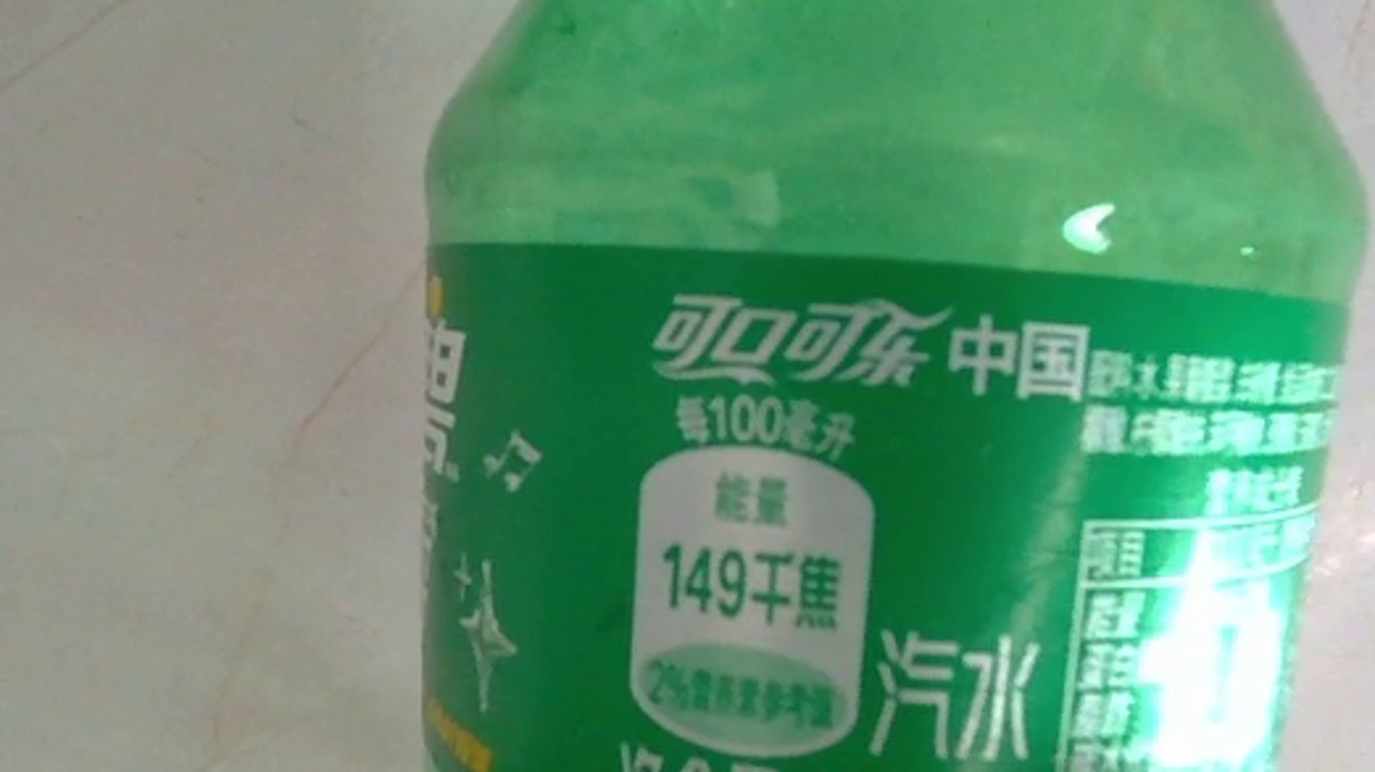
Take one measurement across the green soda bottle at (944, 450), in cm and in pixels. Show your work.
Actual size ≈ 6.1 cm
Opposite edges: (428, 450), (1326, 450)
Size in the image = 1326 − 428 = 898 px
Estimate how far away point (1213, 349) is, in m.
0.060
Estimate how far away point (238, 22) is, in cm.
11.0
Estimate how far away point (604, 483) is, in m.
0.061
